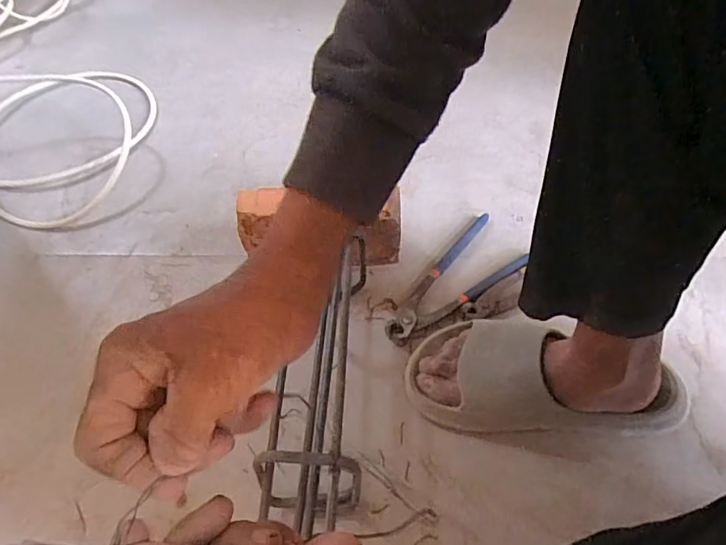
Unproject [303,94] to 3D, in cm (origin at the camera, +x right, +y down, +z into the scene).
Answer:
(-10.0, -29.7, 85.4)

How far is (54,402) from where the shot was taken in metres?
0.55

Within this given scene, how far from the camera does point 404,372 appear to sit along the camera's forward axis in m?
0.56

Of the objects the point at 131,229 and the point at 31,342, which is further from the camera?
the point at 131,229

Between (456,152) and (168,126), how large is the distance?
450mm

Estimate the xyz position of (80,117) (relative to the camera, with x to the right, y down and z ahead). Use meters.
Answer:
(-0.450, -0.246, 0.814)

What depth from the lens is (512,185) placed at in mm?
722

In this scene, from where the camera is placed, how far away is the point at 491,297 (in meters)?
0.60

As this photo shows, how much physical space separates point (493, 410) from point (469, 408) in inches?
0.91

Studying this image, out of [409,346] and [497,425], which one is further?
[409,346]

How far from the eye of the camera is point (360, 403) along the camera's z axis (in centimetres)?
54.9

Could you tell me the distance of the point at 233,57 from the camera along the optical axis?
91.9 centimetres

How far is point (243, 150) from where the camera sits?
78.2 centimetres

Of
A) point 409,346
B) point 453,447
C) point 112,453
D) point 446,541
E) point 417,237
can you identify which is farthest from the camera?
point 417,237

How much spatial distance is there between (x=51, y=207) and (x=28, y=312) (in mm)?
173

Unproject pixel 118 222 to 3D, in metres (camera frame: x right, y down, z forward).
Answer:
(-0.339, -0.070, 0.709)

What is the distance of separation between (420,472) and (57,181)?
648 millimetres

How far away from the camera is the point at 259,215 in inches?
22.99

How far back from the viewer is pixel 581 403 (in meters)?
0.49

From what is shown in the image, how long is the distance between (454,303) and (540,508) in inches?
9.01

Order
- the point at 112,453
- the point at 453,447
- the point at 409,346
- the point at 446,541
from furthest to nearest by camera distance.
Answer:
1. the point at 409,346
2. the point at 453,447
3. the point at 446,541
4. the point at 112,453

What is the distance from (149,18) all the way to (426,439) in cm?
91.3

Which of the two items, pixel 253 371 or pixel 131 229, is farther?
pixel 131 229
